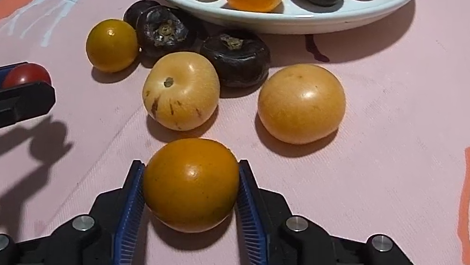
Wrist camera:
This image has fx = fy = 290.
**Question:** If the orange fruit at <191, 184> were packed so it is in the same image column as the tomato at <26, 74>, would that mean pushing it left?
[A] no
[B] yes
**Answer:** [B]

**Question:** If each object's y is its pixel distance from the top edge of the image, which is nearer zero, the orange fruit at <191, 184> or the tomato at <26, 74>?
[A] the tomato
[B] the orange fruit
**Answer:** [A]

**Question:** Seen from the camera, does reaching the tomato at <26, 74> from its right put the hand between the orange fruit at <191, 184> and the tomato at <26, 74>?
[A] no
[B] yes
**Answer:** [B]

